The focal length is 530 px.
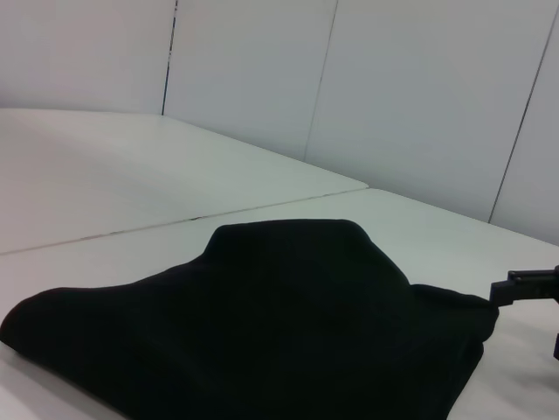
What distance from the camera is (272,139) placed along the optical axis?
1.098 meters

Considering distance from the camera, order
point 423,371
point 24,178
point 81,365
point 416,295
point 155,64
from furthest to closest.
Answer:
point 155,64 > point 24,178 > point 416,295 > point 423,371 > point 81,365

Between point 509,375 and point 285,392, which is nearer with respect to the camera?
point 285,392

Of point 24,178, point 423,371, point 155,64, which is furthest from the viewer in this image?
point 155,64

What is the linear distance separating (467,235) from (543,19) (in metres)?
0.347

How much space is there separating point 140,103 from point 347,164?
0.482 meters

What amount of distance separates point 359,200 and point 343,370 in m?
0.521

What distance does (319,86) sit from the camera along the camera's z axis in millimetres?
1020

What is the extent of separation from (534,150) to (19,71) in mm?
894

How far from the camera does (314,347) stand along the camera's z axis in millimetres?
367

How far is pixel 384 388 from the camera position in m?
0.340

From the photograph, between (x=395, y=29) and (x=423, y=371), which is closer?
(x=423, y=371)

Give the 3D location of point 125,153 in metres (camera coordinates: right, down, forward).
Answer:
(-0.228, -0.091, 0.822)

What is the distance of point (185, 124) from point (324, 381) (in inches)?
36.19

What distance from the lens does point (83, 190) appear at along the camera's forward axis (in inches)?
24.31

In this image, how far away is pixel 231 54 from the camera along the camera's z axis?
1.104 meters

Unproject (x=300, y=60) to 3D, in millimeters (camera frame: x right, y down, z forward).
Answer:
(51, -294, 1033)

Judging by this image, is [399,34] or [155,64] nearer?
[399,34]

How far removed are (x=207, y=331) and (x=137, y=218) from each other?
239 mm

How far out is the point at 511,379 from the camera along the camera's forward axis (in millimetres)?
393

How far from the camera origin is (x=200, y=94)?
1160 mm

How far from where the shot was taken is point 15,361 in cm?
30.4

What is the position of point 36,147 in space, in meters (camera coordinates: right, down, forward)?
(-0.333, -0.092, 0.755)
